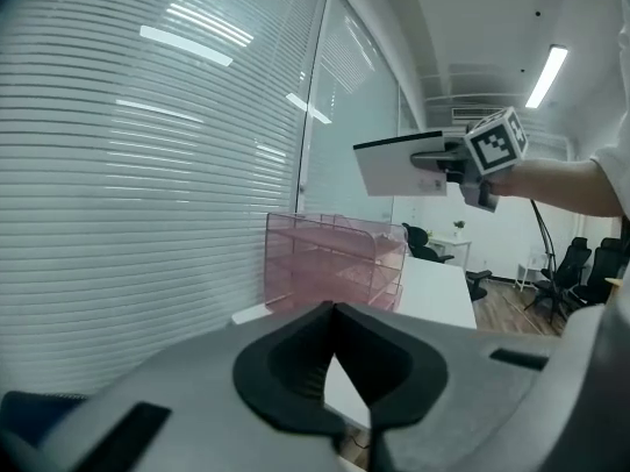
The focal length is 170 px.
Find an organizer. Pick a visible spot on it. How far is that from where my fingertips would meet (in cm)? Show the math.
Where the fingertips would meet: at (346, 300), depth: about 11.0 cm
Organizer: at (320, 258), depth: about 35.3 cm
Forward = object depth - fingertip depth = 35.3 - 11.0 = 24.3 cm
Right of the fingertips: about -3.7 cm
Down from the fingertips: about 2.6 cm
Distance = sqrt(forward^2 + right^2 + down^2) = sqrt(24.3^2 + (-3.7)^2 + 2.6^2) = 24.7 cm
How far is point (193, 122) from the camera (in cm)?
29.8
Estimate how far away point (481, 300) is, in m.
1.98
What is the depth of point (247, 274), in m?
0.46
